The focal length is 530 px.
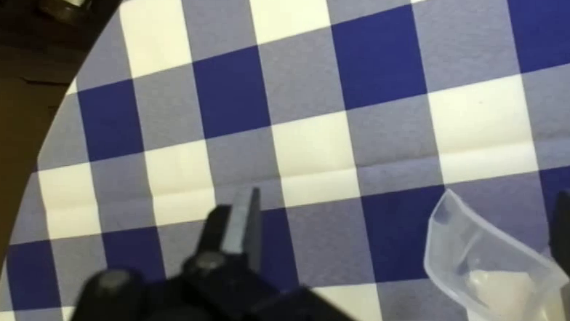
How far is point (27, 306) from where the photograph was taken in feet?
1.167

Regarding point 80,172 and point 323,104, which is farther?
point 80,172

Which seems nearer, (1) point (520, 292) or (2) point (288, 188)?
(1) point (520, 292)

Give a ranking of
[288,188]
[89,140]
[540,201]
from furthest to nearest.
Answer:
[89,140] > [288,188] > [540,201]

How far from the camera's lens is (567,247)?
0.482ft

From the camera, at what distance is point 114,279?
10.8 cm

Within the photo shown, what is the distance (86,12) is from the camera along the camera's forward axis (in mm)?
693

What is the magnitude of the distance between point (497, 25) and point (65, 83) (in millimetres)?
828

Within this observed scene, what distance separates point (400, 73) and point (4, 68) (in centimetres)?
73.7

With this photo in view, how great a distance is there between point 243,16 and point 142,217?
130 millimetres

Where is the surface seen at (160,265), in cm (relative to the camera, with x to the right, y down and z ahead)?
(-7.2, 6.0, 31.2)

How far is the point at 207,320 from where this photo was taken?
0.368ft

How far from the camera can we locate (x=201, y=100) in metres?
0.295

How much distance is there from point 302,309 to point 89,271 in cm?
27.2

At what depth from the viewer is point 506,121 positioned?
9.22 inches

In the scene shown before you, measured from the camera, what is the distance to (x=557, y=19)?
0.733ft

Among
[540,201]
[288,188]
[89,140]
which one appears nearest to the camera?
[540,201]

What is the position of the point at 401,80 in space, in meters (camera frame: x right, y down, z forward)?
(0.056, -0.038, 0.251)

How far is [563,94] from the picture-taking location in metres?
0.225

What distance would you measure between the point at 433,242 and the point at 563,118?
8.0 centimetres

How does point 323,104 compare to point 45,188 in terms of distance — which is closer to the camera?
point 323,104

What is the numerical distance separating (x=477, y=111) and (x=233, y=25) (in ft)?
0.438

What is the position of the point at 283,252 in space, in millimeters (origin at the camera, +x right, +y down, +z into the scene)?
(0, 48, 281)
